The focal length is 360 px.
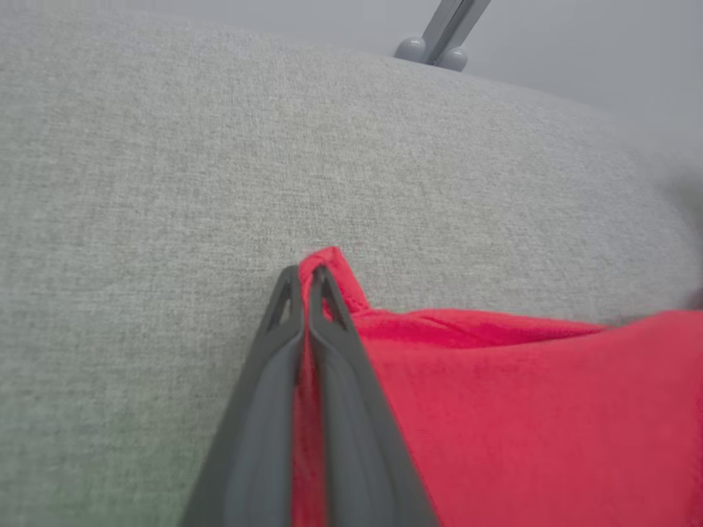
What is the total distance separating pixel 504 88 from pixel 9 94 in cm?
27.7

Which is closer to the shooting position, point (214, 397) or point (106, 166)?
point (214, 397)

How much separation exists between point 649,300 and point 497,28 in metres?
0.48

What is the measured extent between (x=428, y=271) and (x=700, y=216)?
0.21m

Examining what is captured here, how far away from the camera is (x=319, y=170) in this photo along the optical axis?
0.497 feet

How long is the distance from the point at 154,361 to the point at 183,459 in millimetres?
27

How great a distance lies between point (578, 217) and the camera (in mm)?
192

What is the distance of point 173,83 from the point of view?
0.505 feet

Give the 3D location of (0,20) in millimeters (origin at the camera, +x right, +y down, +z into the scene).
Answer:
(-167, -116, 144)

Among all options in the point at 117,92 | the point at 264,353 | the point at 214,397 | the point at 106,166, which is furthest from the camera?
the point at 117,92

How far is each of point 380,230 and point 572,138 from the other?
0.569 feet

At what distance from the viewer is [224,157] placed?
5.47 inches

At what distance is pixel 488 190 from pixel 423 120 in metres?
0.05

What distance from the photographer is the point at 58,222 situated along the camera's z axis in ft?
0.34

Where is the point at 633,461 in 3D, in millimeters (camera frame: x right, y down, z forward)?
(88, 62, 119)

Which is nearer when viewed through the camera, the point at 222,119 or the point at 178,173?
the point at 178,173

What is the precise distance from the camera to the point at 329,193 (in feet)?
0.48

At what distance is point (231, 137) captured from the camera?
0.480 feet

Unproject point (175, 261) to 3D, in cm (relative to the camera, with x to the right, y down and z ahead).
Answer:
(-5.7, 0.0, 11.2)

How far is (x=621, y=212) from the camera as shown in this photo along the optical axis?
20.9cm

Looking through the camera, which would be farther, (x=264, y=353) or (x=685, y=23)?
(x=685, y=23)

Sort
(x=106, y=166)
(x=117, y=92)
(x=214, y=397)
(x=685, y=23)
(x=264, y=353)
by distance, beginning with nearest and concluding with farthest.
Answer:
1. (x=264, y=353)
2. (x=214, y=397)
3. (x=106, y=166)
4. (x=117, y=92)
5. (x=685, y=23)

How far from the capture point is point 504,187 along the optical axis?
185mm
